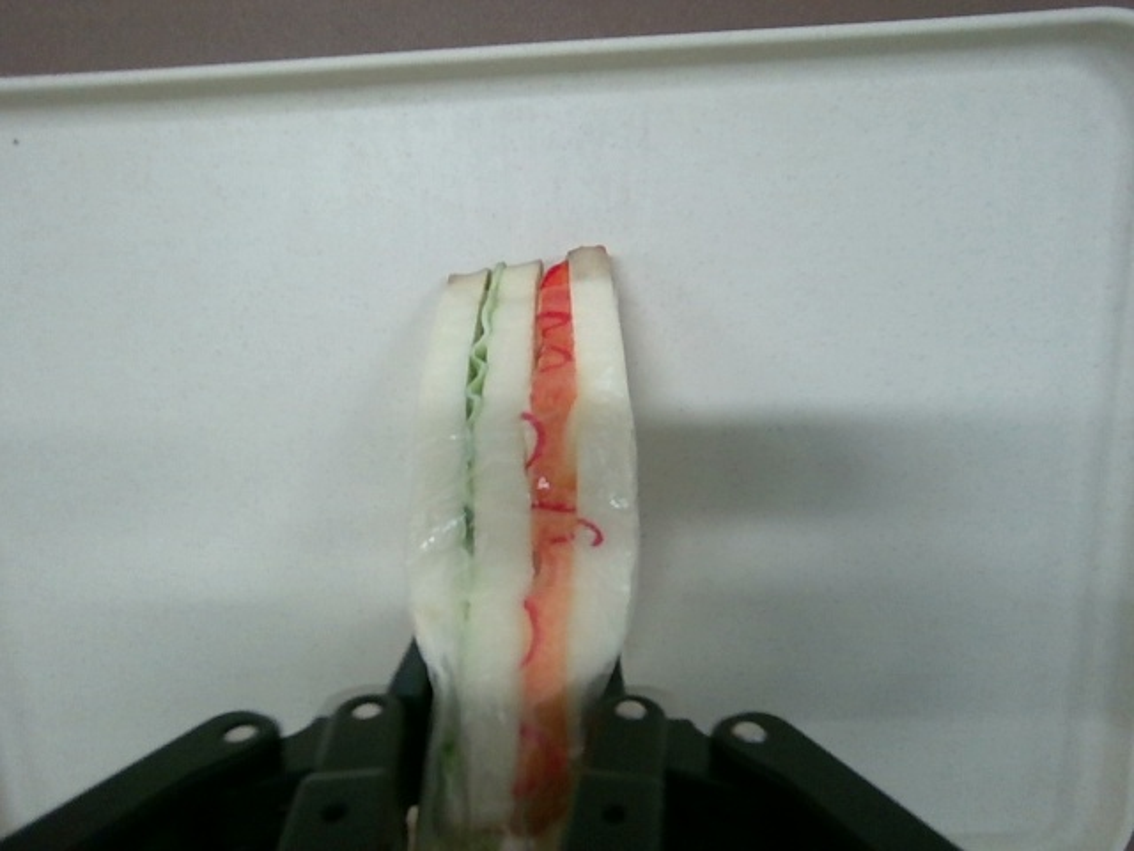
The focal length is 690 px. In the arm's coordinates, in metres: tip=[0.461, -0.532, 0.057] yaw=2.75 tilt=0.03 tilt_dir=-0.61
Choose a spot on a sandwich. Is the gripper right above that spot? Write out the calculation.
Sandwich: pixel (523, 532)
Spot straight below the gripper: (520, 654)
Gap right in the image ≈ 0.003 m
Gap up in the image ≈ 0.037 m
Image right, in the arm's axes = (cos(yaw), sin(yaw)) = (cos(2.75), sin(2.75)) = (-0.924, 0.382)
Image up, in the arm's axes = (-sin(yaw), cos(yaw)) = (-0.382, -0.924)
Move = gap right × image right + gap up × image up = 0.003 × (-0.924, 0.382) + 0.037 × (-0.382, -0.924) = (-0.017, -0.033) m
Target = tip + move = (0.461, -0.532) + (-0.017, -0.033) = (0.444, -0.565) m
Length of the move = √((-0.017)² + (-0.033)²) = 0.037 m
Lined up (within 0.02 m)? 0.037 ≥ 0.02, so no
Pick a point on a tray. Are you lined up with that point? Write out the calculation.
Tray: pixel (886, 265)
Spot straight below the gripper: (520, 654)
Gap right in the image ≈ 0.103 m
Gap up in the image ≈ 0.094 m
Image right, in the arm's axes = (cos(yaw), sin(yaw)) = (cos(2.75), sin(2.75)) = (-0.924, 0.382)
Image up, in the arm's axes = (-sin(yaw), cos(yaw)) = (-0.382, -0.924)
Move = gap right × image right + gap up × image up = 0.103 × (-0.924, 0.382) + 0.094 × (-0.382, -0.924) = (-0.131, -0.048) m
Target = tip + move = (0.461, -0.532) + (-0.131, -0.048) = (0.330, -0.580) m
Length of the move = √((-0.131)² + (-0.048)²) = 0.140 m
Lined up (within 0.02 m)? 0.140 ≥ 0.02, so no
